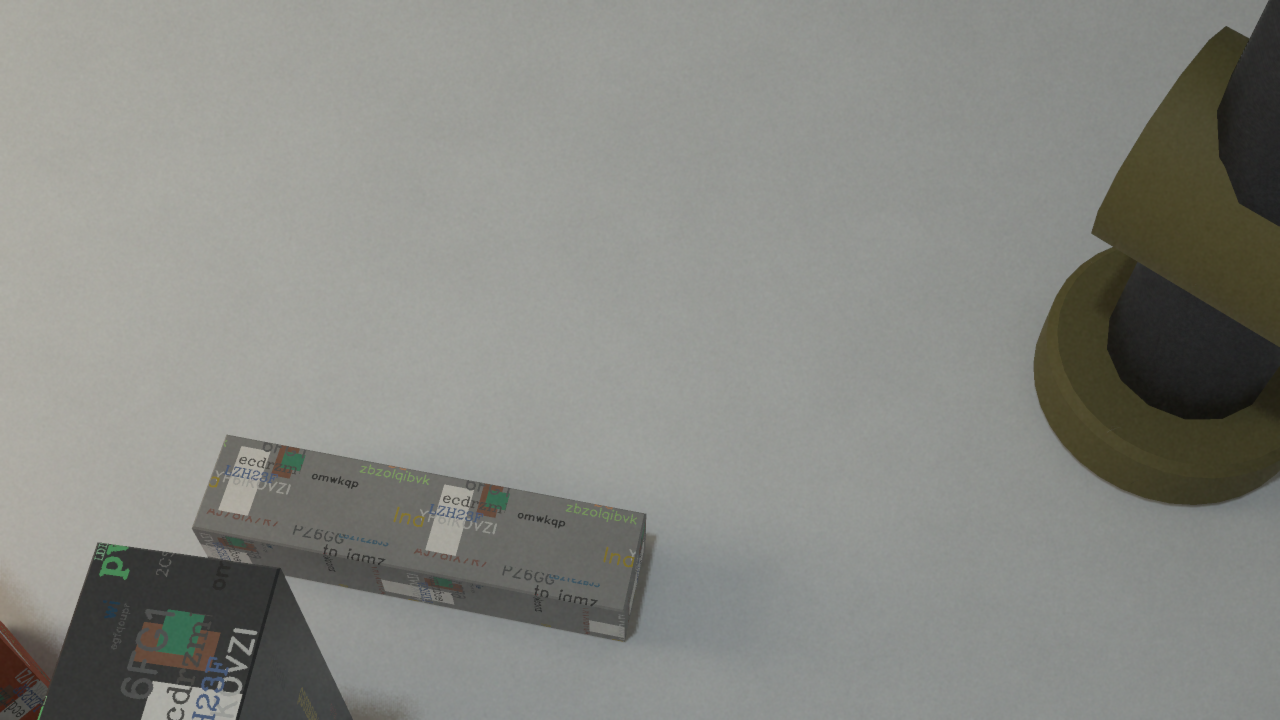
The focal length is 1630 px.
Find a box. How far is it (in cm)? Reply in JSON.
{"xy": [424, 537], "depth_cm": 67.3}
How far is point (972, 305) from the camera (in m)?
0.77
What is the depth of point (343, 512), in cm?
67.8
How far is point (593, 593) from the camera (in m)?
0.66
